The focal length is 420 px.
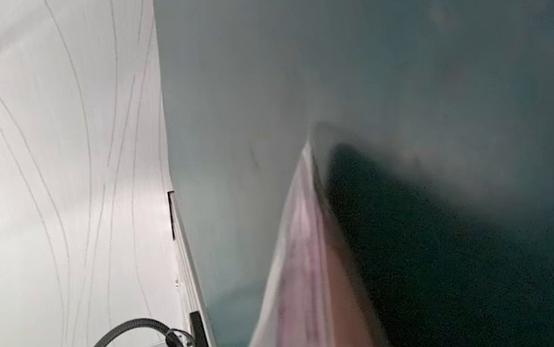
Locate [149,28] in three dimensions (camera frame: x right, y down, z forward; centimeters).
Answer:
(-16.0, -17.4, 53.8)

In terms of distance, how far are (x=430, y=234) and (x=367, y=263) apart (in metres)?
0.027

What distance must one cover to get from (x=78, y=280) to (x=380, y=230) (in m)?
0.699

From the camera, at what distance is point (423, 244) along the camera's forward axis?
7.6 centimetres

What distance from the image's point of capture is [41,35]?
1.673 ft

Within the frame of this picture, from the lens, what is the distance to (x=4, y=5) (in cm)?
48.5

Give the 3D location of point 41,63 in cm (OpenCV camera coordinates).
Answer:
(-28.5, -12.7, 52.5)

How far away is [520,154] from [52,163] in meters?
0.630

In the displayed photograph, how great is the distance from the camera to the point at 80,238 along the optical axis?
0.655 metres

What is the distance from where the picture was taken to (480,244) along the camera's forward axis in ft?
0.206

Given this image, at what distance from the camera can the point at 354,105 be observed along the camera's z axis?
91 millimetres

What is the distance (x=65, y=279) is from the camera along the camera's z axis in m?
0.681

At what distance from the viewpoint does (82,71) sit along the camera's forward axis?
54.2 centimetres

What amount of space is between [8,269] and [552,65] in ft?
2.438

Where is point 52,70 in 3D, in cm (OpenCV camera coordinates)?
(-27.5, -12.1, 53.1)

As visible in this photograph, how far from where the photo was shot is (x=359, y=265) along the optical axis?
10.2cm

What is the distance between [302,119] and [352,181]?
0.029 meters

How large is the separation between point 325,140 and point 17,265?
0.676 m

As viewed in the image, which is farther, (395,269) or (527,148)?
(395,269)
